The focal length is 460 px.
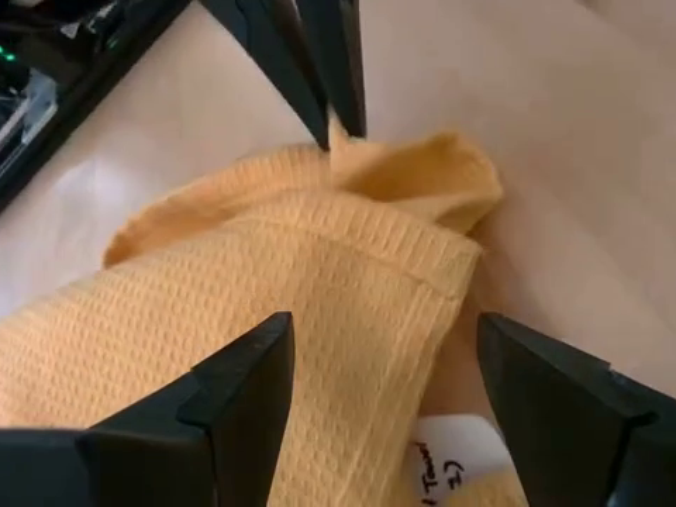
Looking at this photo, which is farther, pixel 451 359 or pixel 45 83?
pixel 45 83

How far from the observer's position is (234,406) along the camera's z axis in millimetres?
66

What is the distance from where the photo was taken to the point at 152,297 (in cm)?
14.4

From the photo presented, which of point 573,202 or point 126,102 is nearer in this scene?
point 573,202

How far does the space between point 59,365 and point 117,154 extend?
0.757 feet

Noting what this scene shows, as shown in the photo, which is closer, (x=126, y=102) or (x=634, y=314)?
(x=634, y=314)

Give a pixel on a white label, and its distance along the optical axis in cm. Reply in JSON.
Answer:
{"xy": [447, 473], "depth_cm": 12.4}

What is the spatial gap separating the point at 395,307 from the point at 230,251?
0.173ft

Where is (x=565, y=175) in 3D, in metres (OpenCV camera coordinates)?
(0.069, -0.024, 0.136)

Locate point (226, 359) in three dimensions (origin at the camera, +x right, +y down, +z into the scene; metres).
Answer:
(-0.019, 0.018, 0.079)

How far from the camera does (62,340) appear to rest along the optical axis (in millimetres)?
156

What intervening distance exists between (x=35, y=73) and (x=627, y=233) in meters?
0.512

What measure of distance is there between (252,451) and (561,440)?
46 millimetres

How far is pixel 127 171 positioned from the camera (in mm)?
323

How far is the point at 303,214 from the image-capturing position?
0.432 feet

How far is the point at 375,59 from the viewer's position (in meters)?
0.208

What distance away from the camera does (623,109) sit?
0.435 ft

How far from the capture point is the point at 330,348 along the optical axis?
0.121 meters
